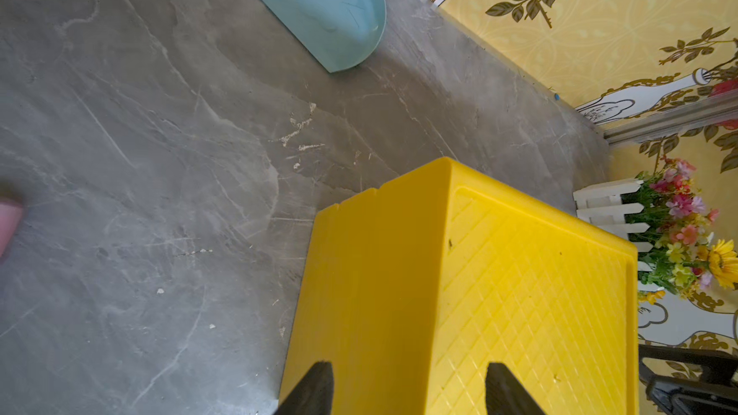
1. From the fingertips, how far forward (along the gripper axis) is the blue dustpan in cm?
34.1
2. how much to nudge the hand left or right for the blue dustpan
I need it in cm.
left 8.6
